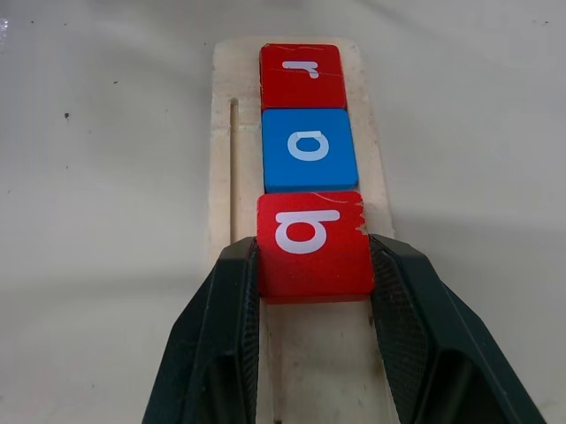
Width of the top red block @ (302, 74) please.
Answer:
31 mm
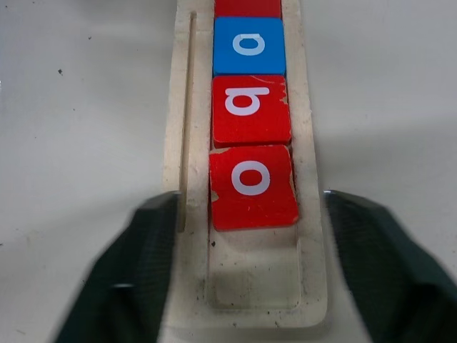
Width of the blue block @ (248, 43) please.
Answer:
31 mm
